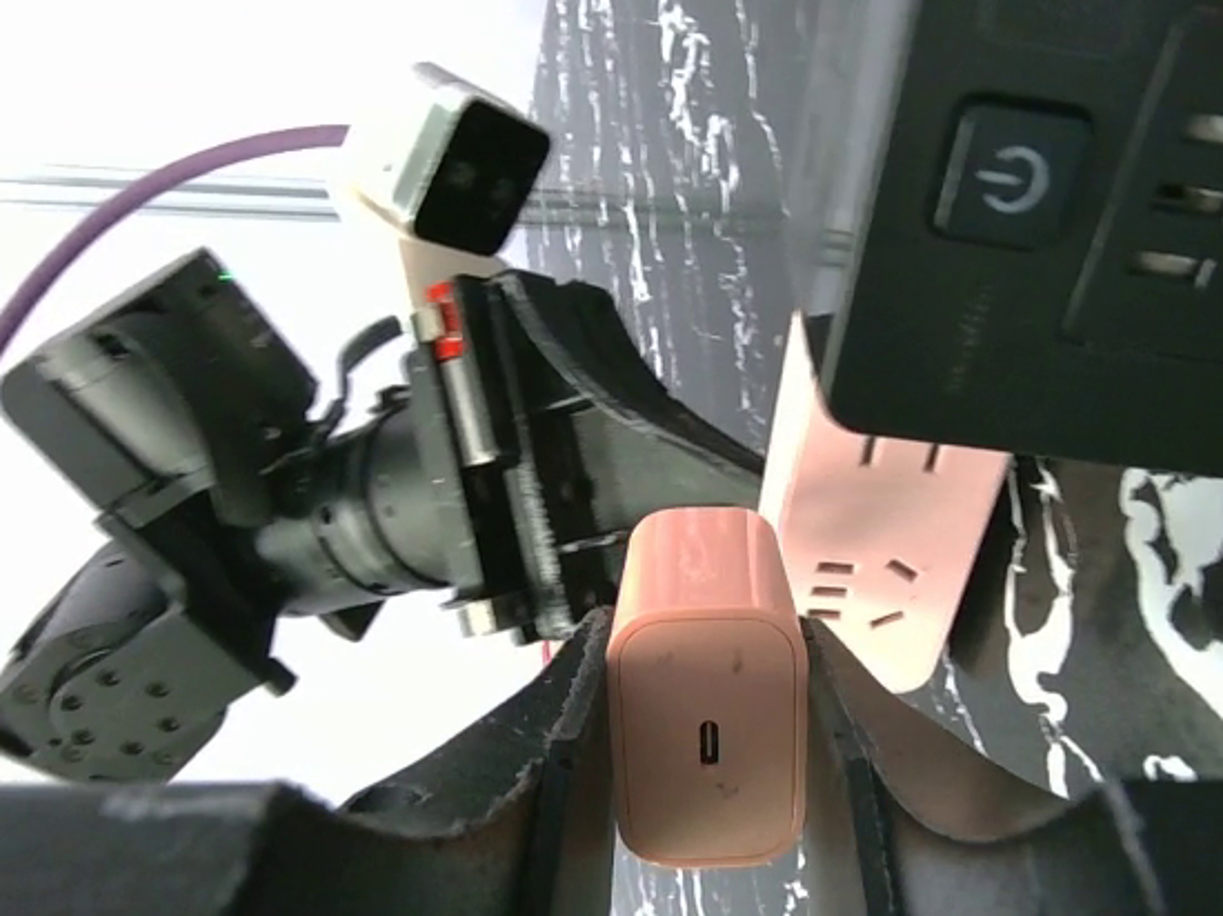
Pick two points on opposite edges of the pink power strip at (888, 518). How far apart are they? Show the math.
Real size ≈ 4.8 cm
Edges: (765, 475), (977, 550)
Size in the image = sqrt((977 - 765)^2 + (550 - 475)^2) = 225 px
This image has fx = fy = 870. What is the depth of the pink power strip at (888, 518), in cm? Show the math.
Distance = focal length * real size / size in the image = 870 * 4.8 / 225 = 18.6 cm
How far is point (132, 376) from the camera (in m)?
0.24
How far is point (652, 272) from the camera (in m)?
0.44
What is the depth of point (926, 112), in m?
0.08
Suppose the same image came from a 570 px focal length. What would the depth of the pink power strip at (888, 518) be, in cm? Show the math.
Distance = focal length * real size / size in the image = 570 * 4.8 / 225 = 12.2 cm
